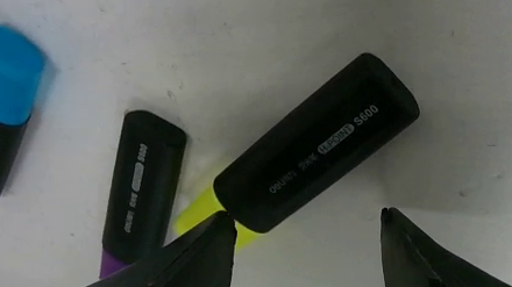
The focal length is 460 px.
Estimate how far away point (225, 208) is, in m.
0.158
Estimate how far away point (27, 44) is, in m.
0.164
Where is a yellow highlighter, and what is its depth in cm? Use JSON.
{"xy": [363, 106], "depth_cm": 12.9}
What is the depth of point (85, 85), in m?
0.171
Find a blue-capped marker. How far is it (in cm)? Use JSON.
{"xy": [4, 65], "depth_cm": 15.8}
